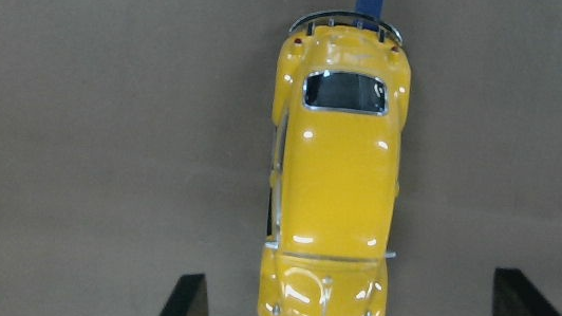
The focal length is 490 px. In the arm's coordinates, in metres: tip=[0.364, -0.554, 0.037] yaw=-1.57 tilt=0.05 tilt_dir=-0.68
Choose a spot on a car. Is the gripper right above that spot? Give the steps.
Car: pixel (342, 75)
Going straight down, the gripper lands at: (345, 279)
Error right in the picture ≈ 0.000 m
Error up in the picture ≈ 0.068 m
Picture right, in the arm's axes = (cos(yaw), sin(yaw)) = (cos(-1.57), sin(-1.57)) = (0.001, -1.000)
Picture up, in the arm's axes = (-sin(yaw), cos(yaw)) = (1.000, 0.001)
Move = error right × picture right + error up × picture up = 0.000 × (0.001, -1.000) + 0.068 × (1.000, 0.001) = (0.068, 0.000) m
Goal = tip + move = (0.364, -0.554) + (0.068, 0.000) = (0.432, -0.554) m
Distance to move = √(0.068² + 0.000²) = 0.068 m
Lined up (within 0.02 m)? 0.068 ≥ 0.02, so no
